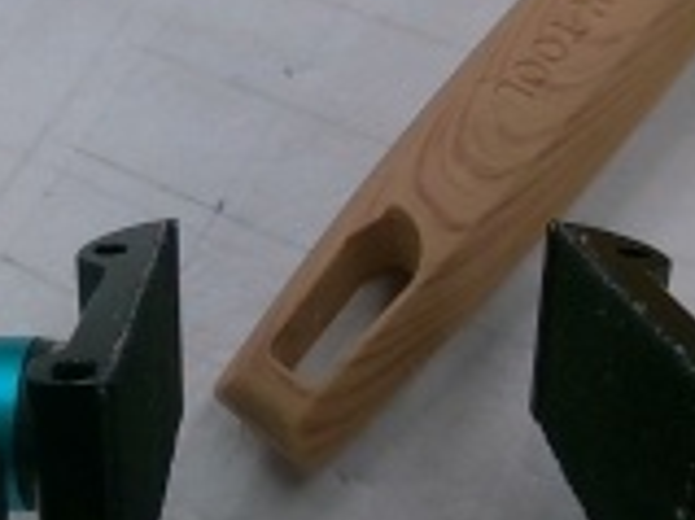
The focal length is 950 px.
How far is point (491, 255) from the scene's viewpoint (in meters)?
0.115

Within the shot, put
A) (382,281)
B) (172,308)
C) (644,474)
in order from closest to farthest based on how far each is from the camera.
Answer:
(644,474) → (172,308) → (382,281)

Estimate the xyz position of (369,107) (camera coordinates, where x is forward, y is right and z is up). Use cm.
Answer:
(14.2, 0.3, 2.3)

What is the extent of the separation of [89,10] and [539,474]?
0.328 feet

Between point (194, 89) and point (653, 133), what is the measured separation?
0.067 metres

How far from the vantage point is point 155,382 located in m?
0.087

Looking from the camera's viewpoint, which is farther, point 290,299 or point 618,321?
point 290,299

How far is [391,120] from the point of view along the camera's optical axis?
0.140 m

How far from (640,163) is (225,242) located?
0.059 metres

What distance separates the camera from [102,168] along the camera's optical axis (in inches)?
5.40

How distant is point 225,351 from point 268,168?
0.029 meters

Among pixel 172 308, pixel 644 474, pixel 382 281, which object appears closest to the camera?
pixel 644 474

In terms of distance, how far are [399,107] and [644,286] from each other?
65 mm

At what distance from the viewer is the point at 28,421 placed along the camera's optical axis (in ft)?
0.240

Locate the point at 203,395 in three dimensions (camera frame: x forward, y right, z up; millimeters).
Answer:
(121, -19, -17)

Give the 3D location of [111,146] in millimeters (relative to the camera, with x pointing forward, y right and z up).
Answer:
(139, -36, 17)

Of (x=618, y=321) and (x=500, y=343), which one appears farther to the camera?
(x=500, y=343)

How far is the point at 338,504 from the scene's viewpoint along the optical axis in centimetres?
11.4

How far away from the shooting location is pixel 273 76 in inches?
5.69

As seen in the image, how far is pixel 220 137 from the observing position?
139mm

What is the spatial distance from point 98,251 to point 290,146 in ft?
0.162

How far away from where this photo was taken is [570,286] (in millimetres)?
92

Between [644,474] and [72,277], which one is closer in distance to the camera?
[644,474]
